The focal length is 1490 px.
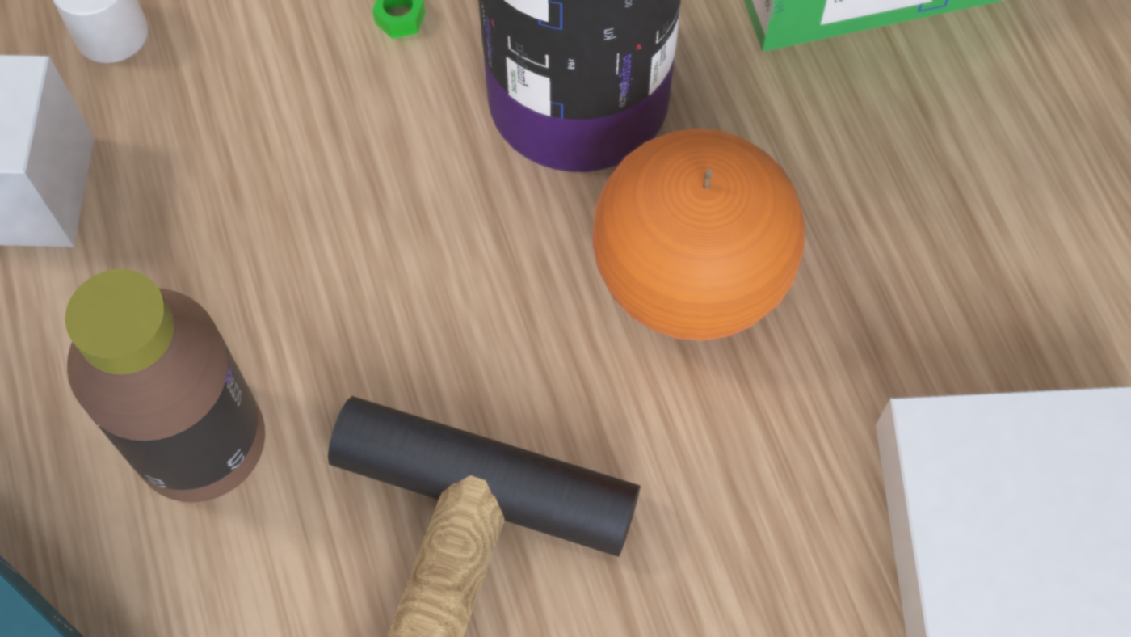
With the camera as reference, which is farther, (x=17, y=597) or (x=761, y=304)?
(x=761, y=304)

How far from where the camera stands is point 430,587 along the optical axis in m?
0.507

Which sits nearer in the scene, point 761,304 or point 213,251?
point 761,304

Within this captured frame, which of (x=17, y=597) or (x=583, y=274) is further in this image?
(x=583, y=274)

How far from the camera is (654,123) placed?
0.598 metres

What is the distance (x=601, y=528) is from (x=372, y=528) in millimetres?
86

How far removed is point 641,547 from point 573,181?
6.06 inches

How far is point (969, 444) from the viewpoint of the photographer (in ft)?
1.718

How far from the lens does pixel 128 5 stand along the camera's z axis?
23.83 inches

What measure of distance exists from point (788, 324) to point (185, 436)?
231mm

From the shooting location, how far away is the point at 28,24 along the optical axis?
63.3 cm

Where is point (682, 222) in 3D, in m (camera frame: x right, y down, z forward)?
(0.040, -0.033, 0.514)

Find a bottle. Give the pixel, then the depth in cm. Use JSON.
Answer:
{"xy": [162, 385], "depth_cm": 46.8}

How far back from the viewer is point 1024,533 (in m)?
0.510

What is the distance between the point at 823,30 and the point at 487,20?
0.158 metres

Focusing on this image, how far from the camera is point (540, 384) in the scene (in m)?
0.565

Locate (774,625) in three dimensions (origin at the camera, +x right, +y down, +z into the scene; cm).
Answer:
(7.4, 10.9, 52.7)

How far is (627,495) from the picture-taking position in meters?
0.520
